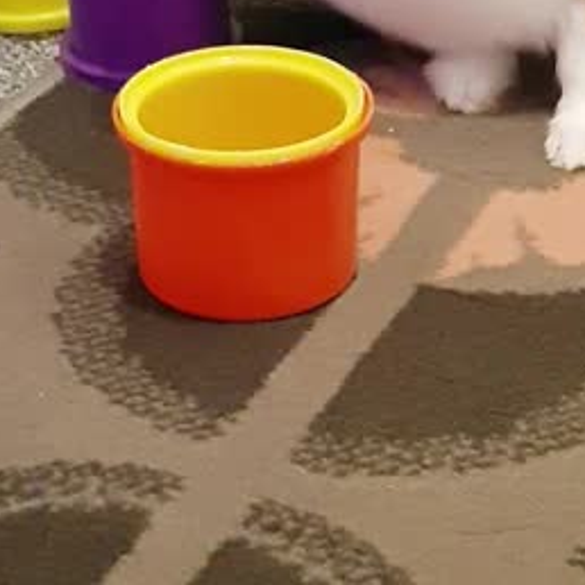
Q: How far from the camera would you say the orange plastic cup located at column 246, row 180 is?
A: 39.0 inches.
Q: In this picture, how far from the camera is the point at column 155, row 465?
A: 37.6 inches.
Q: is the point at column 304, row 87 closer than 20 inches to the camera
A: No.
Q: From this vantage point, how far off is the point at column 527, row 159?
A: 44.0 inches.
